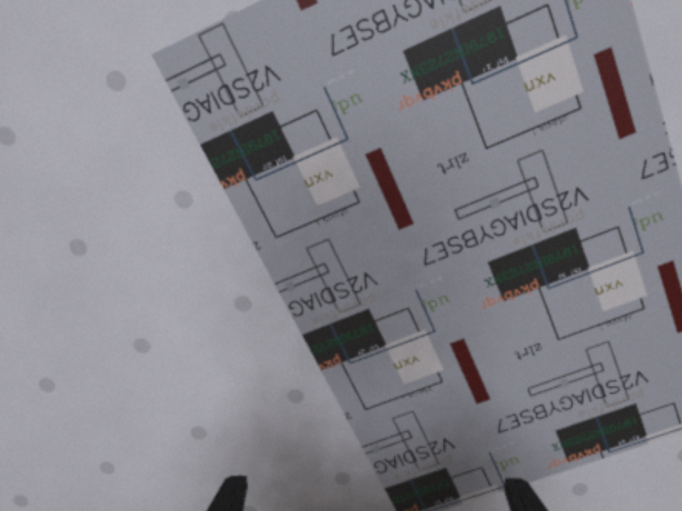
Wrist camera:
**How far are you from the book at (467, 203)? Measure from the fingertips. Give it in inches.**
4.4 in

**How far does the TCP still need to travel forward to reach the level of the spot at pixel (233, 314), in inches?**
4.4 in

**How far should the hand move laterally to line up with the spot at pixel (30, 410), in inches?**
left: 5.6 in

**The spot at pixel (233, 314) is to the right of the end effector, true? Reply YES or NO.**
NO

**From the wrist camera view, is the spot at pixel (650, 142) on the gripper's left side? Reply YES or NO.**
NO

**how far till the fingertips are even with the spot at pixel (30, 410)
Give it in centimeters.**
11.6 cm

